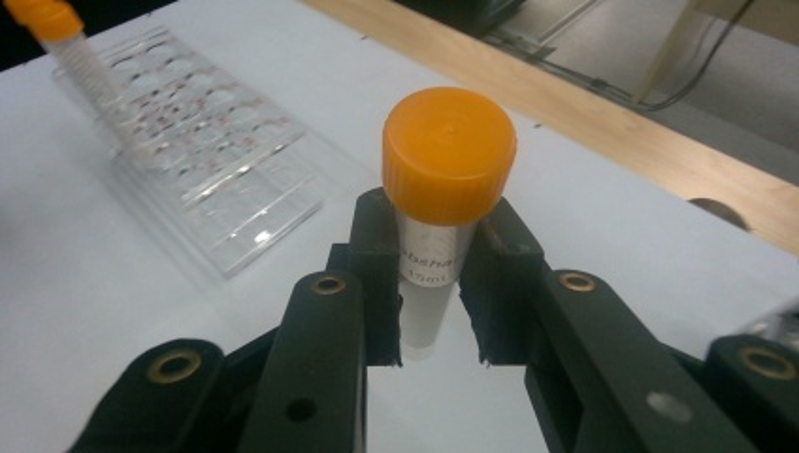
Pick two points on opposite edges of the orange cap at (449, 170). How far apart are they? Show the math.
True span: about 2.1 cm
Endpoints: (449, 87), (449, 223)
Span in the image = 223 - 87 = 136 px
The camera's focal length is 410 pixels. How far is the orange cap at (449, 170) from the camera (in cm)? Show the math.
Distance from the camera = focal length * true span / span in the image = 410 * 2.1 / 136 = 6.3 cm
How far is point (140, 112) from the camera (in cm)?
24.1
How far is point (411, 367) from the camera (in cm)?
22.7
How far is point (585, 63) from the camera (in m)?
1.593
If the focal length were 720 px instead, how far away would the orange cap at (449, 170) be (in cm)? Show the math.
Distance from the camera = focal length * true span / span in the image = 720 * 2.1 / 136 = 11.1 cm
